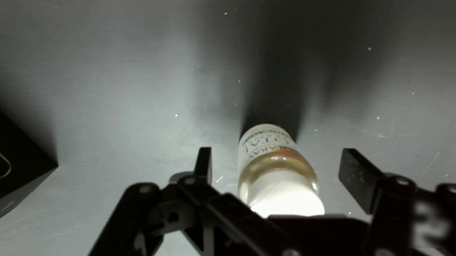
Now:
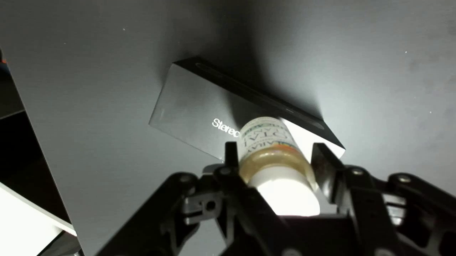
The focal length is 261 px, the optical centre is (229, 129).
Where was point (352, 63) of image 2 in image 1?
[108, 102]
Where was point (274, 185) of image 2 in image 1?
moved
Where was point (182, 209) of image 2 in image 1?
on the gripper
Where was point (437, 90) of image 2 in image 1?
hidden
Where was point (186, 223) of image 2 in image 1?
on the gripper
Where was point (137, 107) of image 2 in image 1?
out of view
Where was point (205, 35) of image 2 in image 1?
out of view
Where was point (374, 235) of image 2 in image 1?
on the gripper
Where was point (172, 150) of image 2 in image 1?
out of view
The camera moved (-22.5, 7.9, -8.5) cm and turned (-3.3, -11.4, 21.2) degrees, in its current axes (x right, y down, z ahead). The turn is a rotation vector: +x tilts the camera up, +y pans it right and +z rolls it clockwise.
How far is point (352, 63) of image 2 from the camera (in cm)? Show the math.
Same point in image 1: (108, 102)
Lens distortion: small
Corrected for the turn = (108, 102) rotated by (3.3, 11.4, -21.2) degrees = (161, 123)
Parallax in x = 161 - 352 = -191 px
Pixels from centre = 161 - 229 = -68 px
Depth = (focal length * move right - pixels from centre * move ahead) / parallax = (261 * (-22.5) - (-68) * (-8.5)) / (-191) = (-5872.5 - 578) / (-191) = -6450.5 / (-191) = 33.8 cm
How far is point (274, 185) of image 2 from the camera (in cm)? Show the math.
Same point in image 1: it moved, so can't triangulate
Depth by eye ~ 13.1 cm
